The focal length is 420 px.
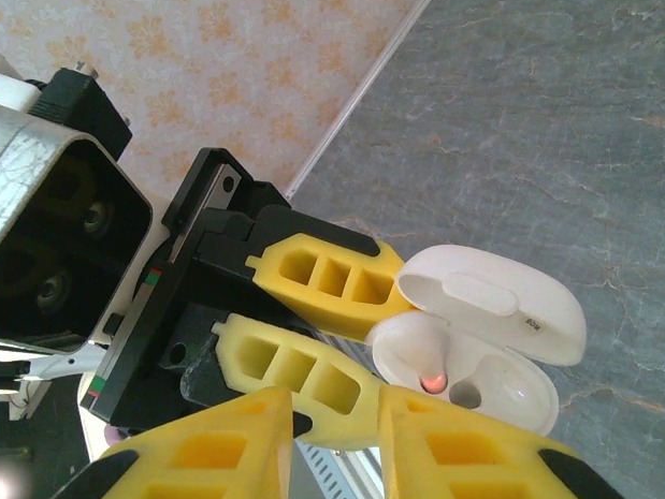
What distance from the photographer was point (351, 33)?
0.69m

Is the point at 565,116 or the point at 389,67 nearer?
the point at 565,116

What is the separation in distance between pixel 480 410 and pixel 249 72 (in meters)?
0.65

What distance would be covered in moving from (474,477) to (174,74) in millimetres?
648

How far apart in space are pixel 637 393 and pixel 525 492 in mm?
385

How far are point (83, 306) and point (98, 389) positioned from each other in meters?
0.04

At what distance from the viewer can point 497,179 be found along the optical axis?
483mm

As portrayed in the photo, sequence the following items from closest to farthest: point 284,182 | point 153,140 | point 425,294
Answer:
point 425,294 → point 153,140 → point 284,182

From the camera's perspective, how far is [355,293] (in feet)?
0.40

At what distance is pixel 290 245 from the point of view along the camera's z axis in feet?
0.42

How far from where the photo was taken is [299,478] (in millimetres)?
557

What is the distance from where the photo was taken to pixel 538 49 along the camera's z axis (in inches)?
19.41

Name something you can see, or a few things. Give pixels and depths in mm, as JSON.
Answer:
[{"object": "case", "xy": [502, 373], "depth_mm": 97}]

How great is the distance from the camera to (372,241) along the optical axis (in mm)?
128

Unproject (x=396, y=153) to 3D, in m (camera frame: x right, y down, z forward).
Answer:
(0.091, -0.135, 0.590)

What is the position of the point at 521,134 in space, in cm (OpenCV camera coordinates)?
(21.7, -13.2, 47.8)

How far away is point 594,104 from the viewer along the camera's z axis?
0.43 meters

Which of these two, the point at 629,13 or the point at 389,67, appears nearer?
the point at 629,13
